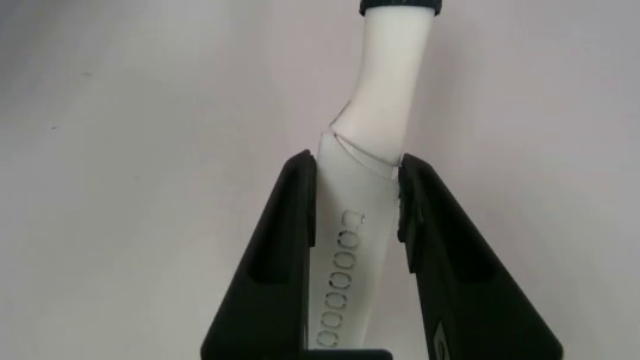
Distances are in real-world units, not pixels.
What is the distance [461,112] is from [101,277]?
207 millimetres

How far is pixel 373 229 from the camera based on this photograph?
0.112m

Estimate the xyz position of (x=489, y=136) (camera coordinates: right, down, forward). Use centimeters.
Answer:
(9.1, -2.4, 20.7)

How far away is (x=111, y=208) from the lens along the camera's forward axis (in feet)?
0.681

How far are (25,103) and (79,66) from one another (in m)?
0.034

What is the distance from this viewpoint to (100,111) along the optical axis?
215 mm

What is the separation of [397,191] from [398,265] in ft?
0.351

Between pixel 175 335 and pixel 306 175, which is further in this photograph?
pixel 175 335

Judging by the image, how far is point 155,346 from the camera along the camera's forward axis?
196 mm

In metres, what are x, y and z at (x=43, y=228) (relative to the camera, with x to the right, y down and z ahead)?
(-0.144, 0.025, 0.204)

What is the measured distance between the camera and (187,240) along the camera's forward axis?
207 mm

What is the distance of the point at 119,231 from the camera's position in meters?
0.206

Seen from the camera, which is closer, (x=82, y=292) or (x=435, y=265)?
(x=435, y=265)

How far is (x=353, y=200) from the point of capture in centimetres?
10.7

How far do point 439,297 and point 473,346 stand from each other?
15mm

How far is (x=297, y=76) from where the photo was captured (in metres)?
0.221

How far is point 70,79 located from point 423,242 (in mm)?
217

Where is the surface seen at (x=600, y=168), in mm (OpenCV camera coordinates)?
(154, -6, 207)

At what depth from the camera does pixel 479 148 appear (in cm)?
20.6

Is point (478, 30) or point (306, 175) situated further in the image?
point (478, 30)

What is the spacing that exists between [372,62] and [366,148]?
0.022m
